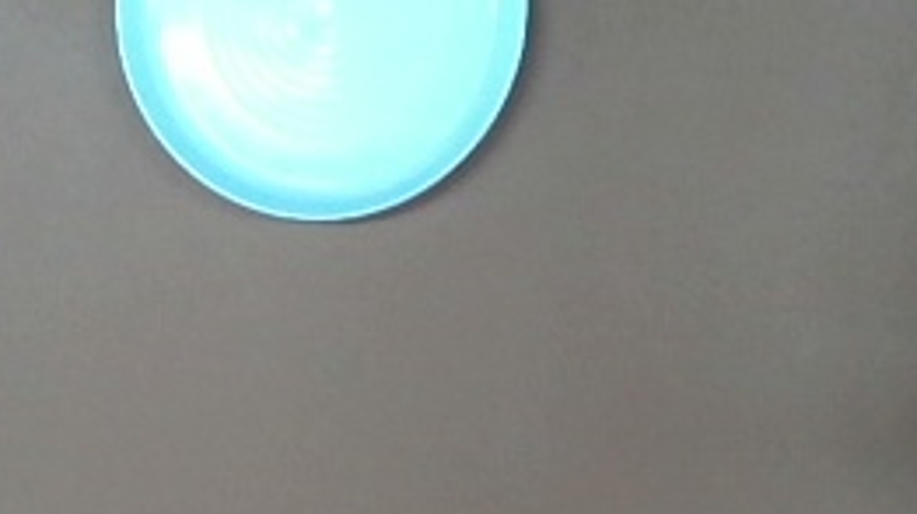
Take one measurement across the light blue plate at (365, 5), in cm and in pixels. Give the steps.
Actual span ≈ 18.5 cm
Opposite edges: (117, 5), (526, 5)
Apparent span = 526 − 117 = 409 px
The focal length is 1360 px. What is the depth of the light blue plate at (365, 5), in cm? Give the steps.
Distance from the camera = focal length × actual span ÷ apparent span = 1360 × 18.5 ÷ 409 = 61.5 cm
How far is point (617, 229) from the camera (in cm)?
62.8
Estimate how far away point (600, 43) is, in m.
0.613
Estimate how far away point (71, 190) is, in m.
0.649
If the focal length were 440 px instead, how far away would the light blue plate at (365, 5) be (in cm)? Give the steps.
Distance from the camera = focal length × actual span ÷ apparent span = 440 × 18.5 ÷ 409 = 19.9 cm
